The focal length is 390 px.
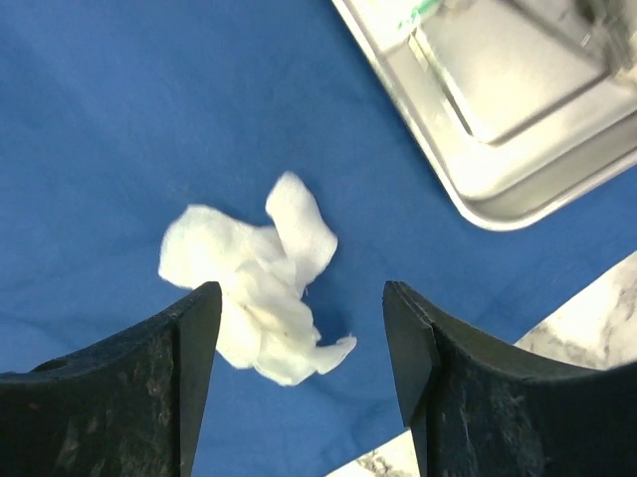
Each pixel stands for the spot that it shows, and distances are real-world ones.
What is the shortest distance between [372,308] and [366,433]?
3.65 inches

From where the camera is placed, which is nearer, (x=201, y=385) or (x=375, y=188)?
(x=201, y=385)

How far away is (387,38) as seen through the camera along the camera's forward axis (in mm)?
212

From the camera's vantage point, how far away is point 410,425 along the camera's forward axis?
11.1cm

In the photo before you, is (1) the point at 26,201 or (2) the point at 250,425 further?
(2) the point at 250,425

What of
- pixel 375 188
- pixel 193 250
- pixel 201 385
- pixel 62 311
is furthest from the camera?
pixel 62 311

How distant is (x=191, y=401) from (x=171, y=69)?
0.187 meters

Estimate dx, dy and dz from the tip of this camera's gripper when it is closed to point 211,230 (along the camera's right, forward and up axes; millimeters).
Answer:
(-53, 65, 24)

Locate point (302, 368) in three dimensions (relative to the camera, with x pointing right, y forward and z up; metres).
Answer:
(-0.010, 0.220, -0.072)

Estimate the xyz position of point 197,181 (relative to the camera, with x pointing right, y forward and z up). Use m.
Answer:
(-0.074, 0.235, 0.035)

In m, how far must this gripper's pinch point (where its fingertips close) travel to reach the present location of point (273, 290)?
0.068

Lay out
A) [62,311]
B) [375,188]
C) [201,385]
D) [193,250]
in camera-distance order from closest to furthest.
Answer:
[201,385] → [193,250] → [375,188] → [62,311]

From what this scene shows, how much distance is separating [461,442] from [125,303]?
241mm

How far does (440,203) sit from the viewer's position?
0.233 meters

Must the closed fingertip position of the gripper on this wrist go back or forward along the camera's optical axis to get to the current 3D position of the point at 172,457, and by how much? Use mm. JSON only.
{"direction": "back", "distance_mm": 54}

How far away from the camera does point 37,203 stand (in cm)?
24.2

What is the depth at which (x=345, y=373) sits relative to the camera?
0.853 feet

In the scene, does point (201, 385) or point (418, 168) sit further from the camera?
point (418, 168)

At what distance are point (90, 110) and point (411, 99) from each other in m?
0.186

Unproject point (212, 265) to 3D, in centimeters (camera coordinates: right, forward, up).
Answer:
(-5.8, 21.0, -1.4)

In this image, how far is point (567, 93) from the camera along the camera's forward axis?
0.217 metres

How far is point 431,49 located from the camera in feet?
0.703

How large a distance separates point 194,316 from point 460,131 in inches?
7.15

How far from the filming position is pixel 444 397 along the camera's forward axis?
0.082 m

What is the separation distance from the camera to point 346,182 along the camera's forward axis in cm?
23.2

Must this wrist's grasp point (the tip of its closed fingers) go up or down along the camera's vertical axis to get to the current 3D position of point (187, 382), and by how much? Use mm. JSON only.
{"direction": "down", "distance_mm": 21}

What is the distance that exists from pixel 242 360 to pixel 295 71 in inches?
6.51
